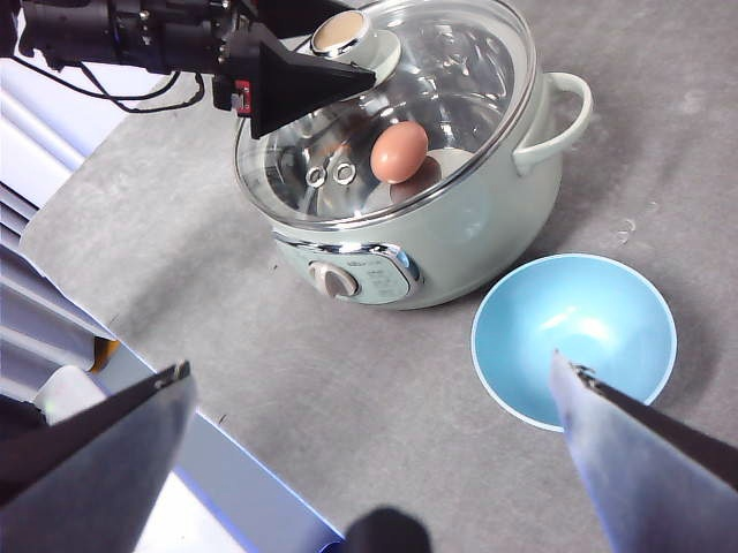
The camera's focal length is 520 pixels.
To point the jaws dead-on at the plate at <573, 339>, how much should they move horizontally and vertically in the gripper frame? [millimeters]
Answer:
right by 138 mm / down by 103 mm
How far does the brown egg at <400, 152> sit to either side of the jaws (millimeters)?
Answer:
right by 19 mm
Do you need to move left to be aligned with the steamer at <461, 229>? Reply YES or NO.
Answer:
NO
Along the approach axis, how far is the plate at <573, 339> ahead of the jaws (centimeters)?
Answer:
21.0 cm
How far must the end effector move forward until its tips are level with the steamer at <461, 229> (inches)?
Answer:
8.6 in
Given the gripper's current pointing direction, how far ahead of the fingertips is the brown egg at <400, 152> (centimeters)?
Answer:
31.7 cm
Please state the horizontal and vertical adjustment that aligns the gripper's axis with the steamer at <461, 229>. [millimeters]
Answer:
right by 56 mm / down by 25 mm
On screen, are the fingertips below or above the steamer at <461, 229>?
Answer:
below
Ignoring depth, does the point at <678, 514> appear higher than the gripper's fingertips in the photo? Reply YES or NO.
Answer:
NO
